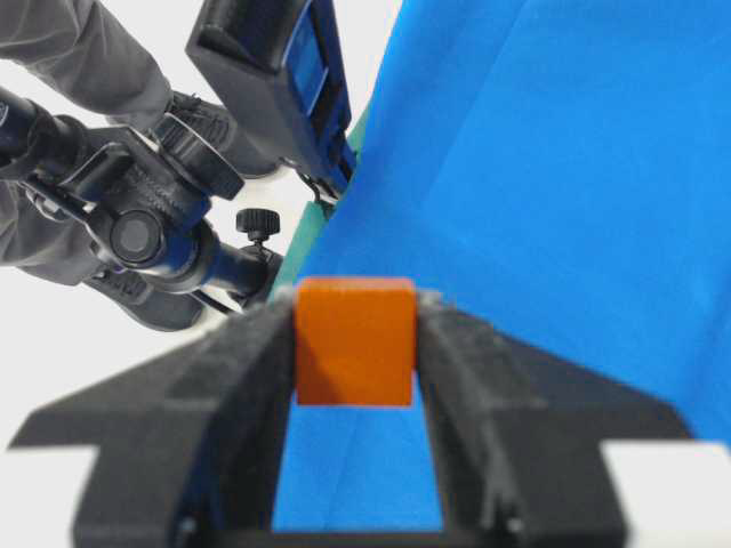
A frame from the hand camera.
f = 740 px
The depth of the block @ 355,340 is 14 cm.
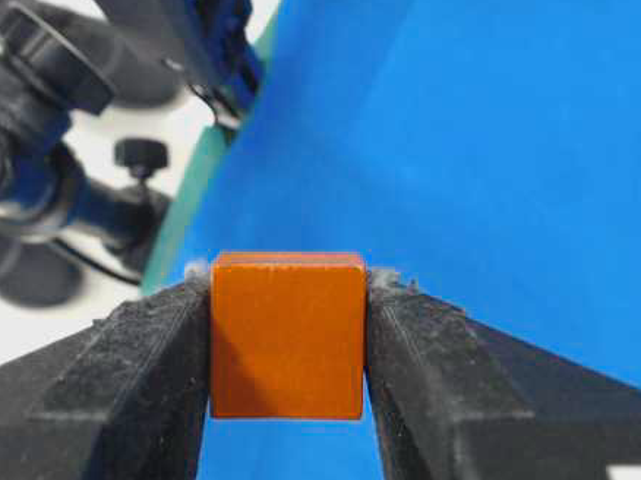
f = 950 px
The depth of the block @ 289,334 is 14 cm.
